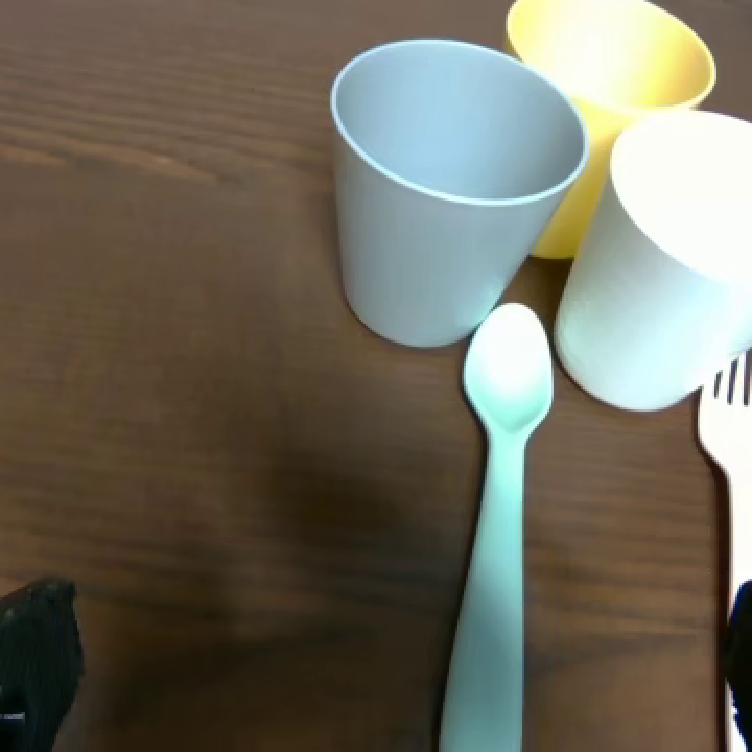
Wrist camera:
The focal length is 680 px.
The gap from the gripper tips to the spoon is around 16.0 centimeters.
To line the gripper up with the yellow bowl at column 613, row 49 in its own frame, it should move 8.7 centimeters to the right and 7.1 centimeters up.
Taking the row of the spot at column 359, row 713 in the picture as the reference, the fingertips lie above it.
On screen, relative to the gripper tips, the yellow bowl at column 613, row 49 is higher.
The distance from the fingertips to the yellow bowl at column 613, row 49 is 24.9 centimeters.
